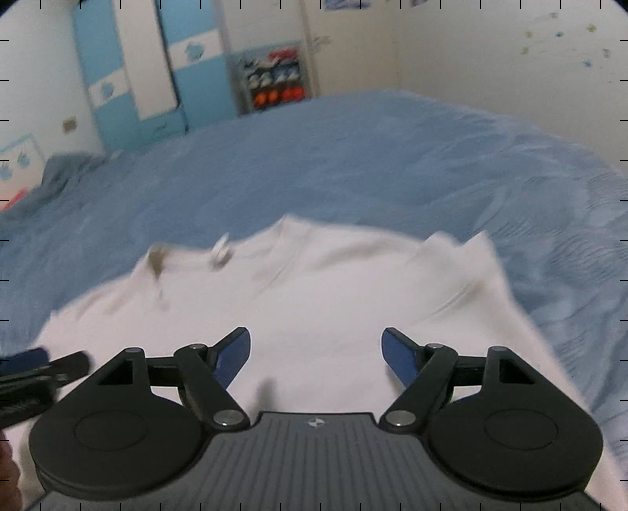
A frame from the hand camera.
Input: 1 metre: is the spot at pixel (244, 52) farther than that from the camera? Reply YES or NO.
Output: YES.
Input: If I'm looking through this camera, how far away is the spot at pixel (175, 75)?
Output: 1.6 metres.
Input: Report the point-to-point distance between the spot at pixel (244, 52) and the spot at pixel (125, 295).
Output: 2.4 metres.
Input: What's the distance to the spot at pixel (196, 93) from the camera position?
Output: 1.7 metres.
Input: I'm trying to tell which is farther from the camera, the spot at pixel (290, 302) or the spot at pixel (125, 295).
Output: The spot at pixel (125, 295).
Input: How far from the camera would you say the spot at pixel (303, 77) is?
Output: 2.1 metres.
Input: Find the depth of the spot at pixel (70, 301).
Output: 0.4 metres.
